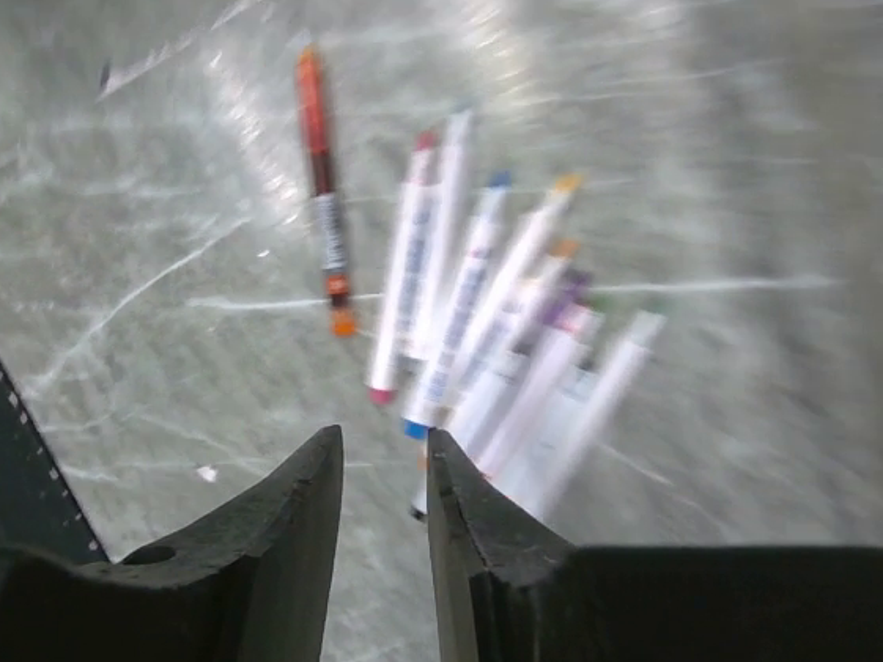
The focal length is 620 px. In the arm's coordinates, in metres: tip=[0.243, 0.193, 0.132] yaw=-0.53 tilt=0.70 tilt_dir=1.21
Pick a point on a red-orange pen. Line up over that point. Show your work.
Red-orange pen: at (309, 71)
Where the gripper would land: (432, 361)
Gap right in the image ~ -0.051 m
Gap up in the image ~ 0.117 m
Image right, in the arm's axes = (cos(yaw), sin(yaw)) = (cos(-0.53), sin(-0.53)) = (0.863, -0.506)
Image up, in the arm's axes = (-sin(yaw), cos(yaw)) = (0.506, 0.863)
Move = gap right * image right + gap up * image up = -0.051 * (0.863, -0.506) + 0.117 * (0.506, 0.863) = (0.015, 0.127) m
Target = tip + move = (0.243, 0.193) + (0.015, 0.127) = (0.258, 0.320) m
Length of the move = sqrt(0.015**2 + 0.127**2) = 0.128 m
Lined up to begin with (within 0.02 m)? 0.128 >= 0.02, so no
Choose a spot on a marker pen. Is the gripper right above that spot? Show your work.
Marker pen: at (408, 242)
Where the gripper would land: (432, 361)
Gap right in the image ~ -0.011 m
Gap up in the image ~ 0.048 m
Image right, in the arm's axes = (cos(yaw), sin(yaw)) = (cos(-0.53), sin(-0.53)) = (0.863, -0.506)
Image up, in the arm's axes = (-sin(yaw), cos(yaw)) = (0.506, 0.863)
Move = gap right * image right + gap up * image up = -0.011 * (0.863, -0.506) + 0.048 * (0.506, 0.863) = (0.015, 0.047) m
Target = tip + move = (0.243, 0.193) + (0.015, 0.047) = (0.258, 0.240) m
Length of the move = sqrt(0.015**2 + 0.047**2) = 0.049 m
Lined up (within 0.02 m)? 0.049 >= 0.02, so no
